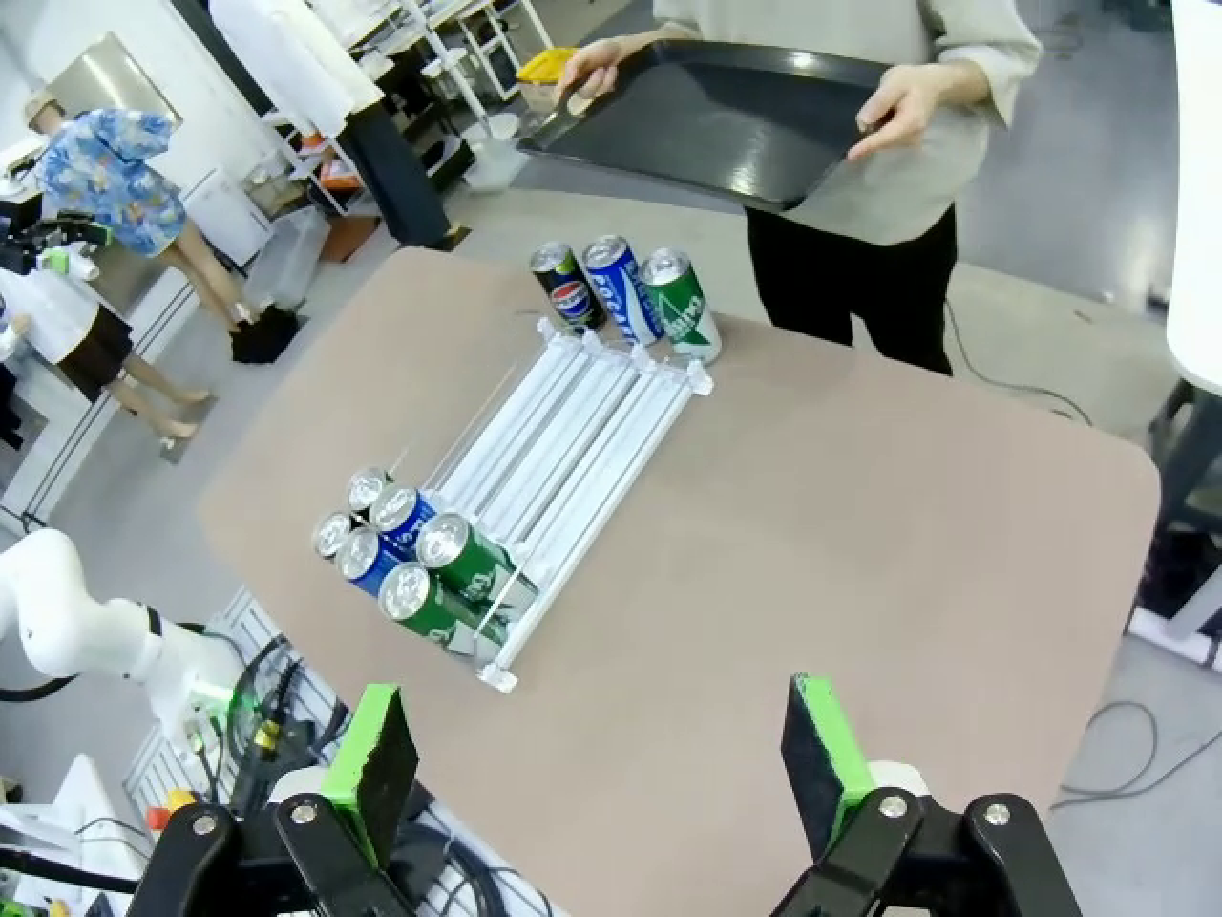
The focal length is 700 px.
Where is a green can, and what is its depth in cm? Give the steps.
Pixel: (669, 276)
Edges: (658, 317), (704, 297)
Size in pixels = sqrt((704 - 658)^2 + (317 - 297)^2) = 50 px
Physical size ≈ 5.1 cm
Depth = focal length * physical size / size in pixels = 700 * 5.1 / 50 = 71.4 cm
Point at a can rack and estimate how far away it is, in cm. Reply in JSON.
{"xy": [545, 463], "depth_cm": 75.2}
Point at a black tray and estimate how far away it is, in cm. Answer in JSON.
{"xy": [745, 123], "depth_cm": 67.7}
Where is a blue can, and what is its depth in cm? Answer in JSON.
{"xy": [613, 268], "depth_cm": 69.4}
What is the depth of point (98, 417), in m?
3.58
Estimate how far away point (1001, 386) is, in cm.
154.5
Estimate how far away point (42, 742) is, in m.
2.37
